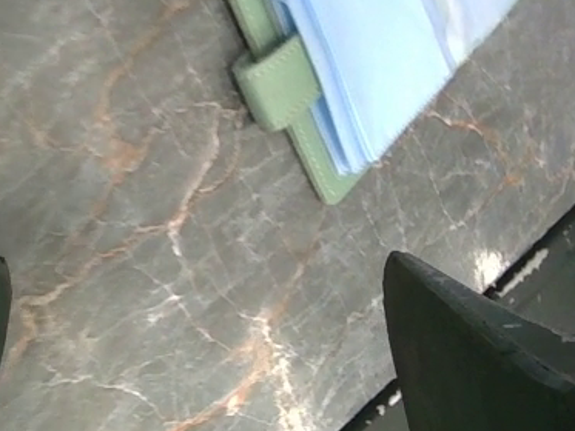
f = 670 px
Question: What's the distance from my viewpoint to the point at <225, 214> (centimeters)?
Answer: Along the camera's viewing axis, the point at <225, 214> is 20 cm out.

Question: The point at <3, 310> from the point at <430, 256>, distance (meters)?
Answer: The actual distance between the point at <3, 310> and the point at <430, 256> is close to 0.19 m.

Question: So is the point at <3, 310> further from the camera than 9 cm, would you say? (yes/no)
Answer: yes

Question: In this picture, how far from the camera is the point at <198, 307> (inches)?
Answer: In this image, the depth of the point at <198, 307> is roughly 8 in.

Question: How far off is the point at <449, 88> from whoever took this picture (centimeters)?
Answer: Looking through the camera, the point at <449, 88> is about 28 cm away.

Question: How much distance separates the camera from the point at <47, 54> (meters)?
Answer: From the lens, the point at <47, 54> is about 0.16 m away.

